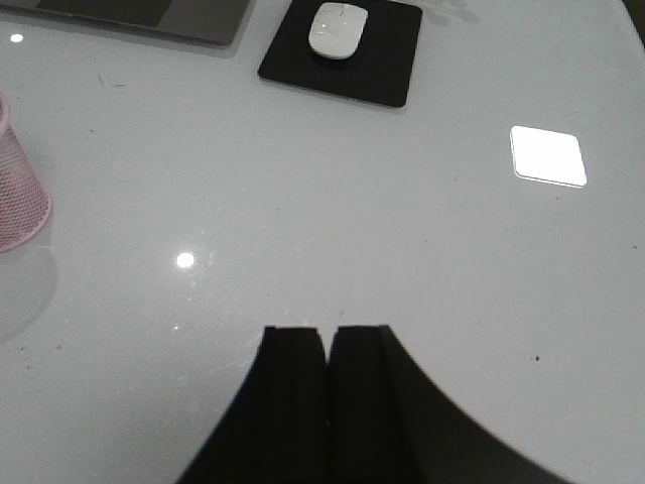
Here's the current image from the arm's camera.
nearest to cam (the point at <285, 317>|the point at <439, 189>) = the point at <285, 317>
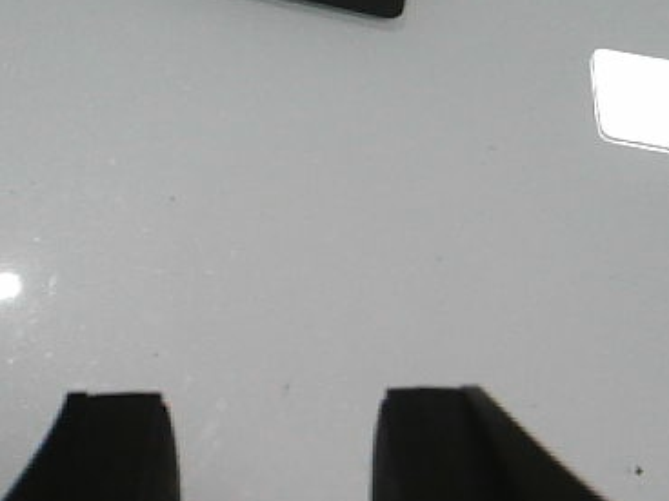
nearest to cam (the point at <311, 322>|the point at <637, 122>) = the point at <311, 322>
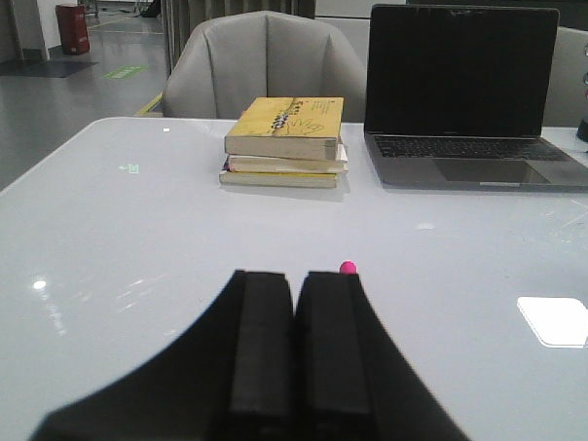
nearest to cam (the point at <548, 154>|the point at <227, 317>) = the point at <227, 317>
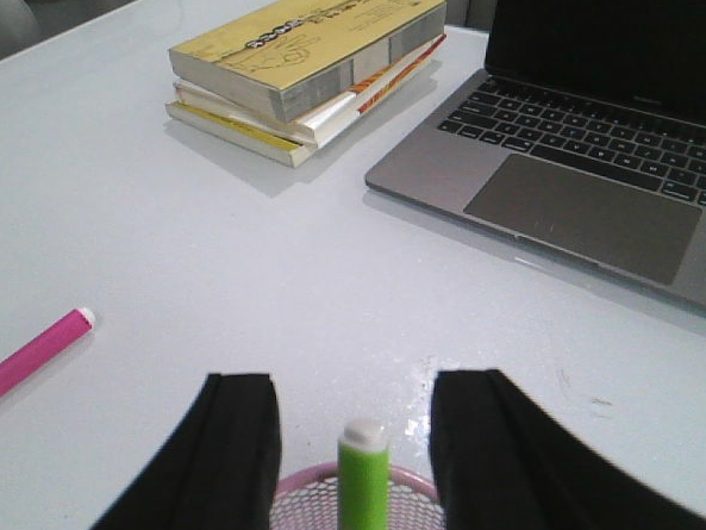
nearest to cam (the point at <476, 270>|the point at <530, 78>) = the point at <476, 270>
